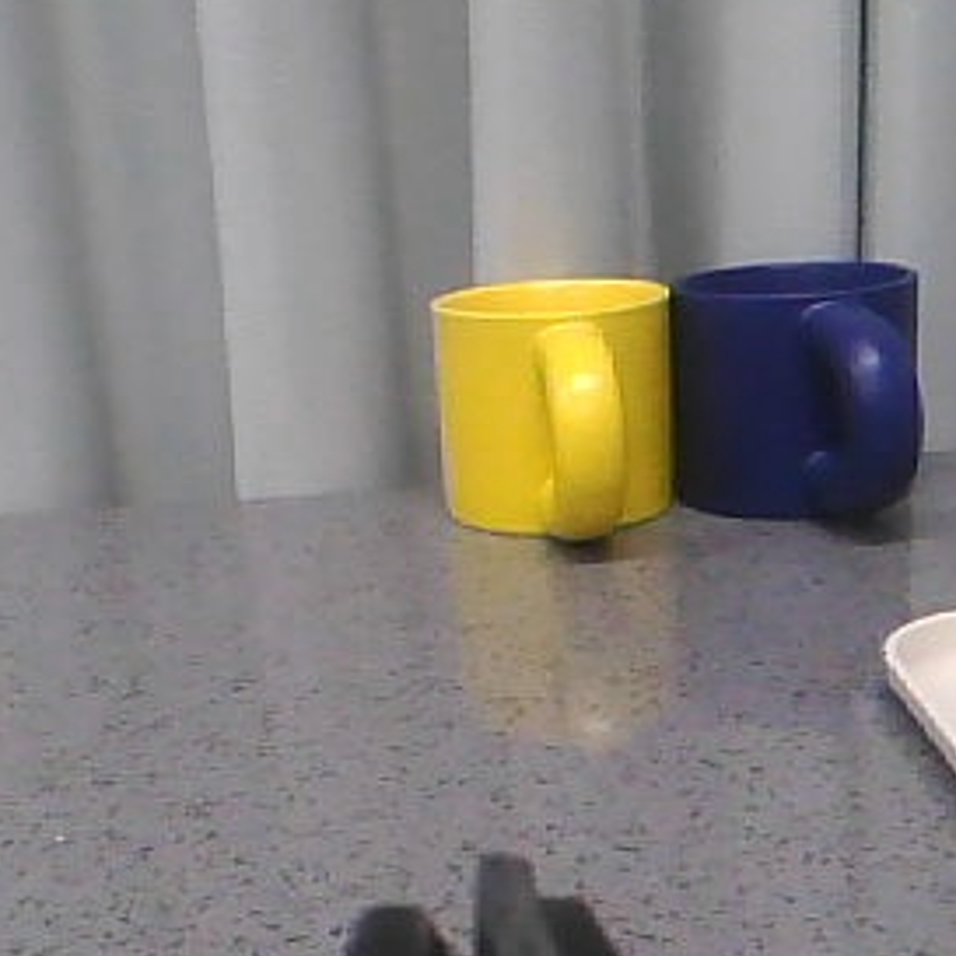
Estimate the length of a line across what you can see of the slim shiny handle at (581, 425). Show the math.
True size ≈ 7.4 cm
Edge pixels: (577, 323), (586, 536)
Size in the image = √((586 - 577)² + (536 - 323)²) = 213 px
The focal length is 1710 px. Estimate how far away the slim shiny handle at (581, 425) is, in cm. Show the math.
Depth = focal length × true size / size in the image = 1710 × 7.4 / 213 = 59.4 cm
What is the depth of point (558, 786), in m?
0.408
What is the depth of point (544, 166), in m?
0.661
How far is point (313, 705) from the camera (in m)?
0.471
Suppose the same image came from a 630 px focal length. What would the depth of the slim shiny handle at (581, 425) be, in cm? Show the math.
Depth = focal length × true size / size in the image = 630 × 7.4 / 213 = 21.9 cm
